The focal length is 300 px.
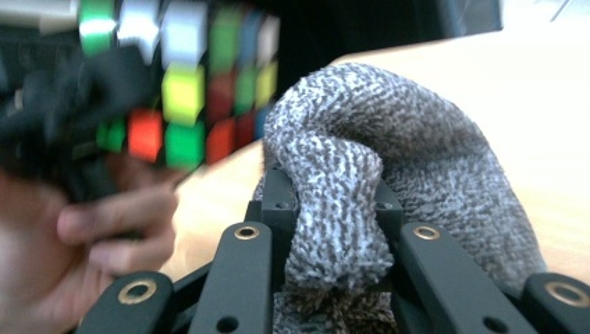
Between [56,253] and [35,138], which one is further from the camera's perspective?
[56,253]

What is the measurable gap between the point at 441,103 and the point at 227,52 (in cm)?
7.6

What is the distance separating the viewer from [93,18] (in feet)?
0.351

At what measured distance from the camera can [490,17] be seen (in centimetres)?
156.8

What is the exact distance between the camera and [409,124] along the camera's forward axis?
95mm

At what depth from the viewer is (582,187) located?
0.190 m

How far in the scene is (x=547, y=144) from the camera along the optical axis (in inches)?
8.93

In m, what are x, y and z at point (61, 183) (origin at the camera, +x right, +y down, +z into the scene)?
(-0.123, 0.009, 0.159)

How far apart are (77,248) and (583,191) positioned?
1.007 feet

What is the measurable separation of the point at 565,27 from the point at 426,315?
0.438 m

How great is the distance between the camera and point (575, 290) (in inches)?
2.19

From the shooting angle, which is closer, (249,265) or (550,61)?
(249,265)

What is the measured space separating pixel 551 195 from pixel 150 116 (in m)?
0.237

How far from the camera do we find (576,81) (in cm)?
26.7

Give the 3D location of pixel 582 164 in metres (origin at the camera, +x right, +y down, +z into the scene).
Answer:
(0.193, -0.001, 0.201)

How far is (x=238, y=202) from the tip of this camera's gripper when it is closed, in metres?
0.265

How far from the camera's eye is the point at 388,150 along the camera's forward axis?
0.346ft

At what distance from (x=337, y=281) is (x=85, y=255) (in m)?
0.172

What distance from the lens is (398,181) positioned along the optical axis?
0.117 m

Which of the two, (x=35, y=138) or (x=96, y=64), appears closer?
(x=96, y=64)

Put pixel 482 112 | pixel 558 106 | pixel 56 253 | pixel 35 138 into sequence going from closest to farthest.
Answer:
pixel 35 138, pixel 56 253, pixel 558 106, pixel 482 112

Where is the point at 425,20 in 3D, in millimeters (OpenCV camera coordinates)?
(525, -588, 1205)

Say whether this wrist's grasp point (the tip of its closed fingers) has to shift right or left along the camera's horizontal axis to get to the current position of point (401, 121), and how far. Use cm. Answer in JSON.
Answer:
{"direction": "right", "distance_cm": 2.5}

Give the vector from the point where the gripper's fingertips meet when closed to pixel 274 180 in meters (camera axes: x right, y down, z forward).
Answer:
(-0.015, -0.002, -0.021)

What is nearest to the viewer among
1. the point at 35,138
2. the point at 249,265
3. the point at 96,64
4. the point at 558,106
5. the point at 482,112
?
the point at 249,265

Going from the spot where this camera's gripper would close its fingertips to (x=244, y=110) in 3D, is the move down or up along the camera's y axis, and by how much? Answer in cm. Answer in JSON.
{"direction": "up", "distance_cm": 3.0}

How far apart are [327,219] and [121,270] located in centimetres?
14.4
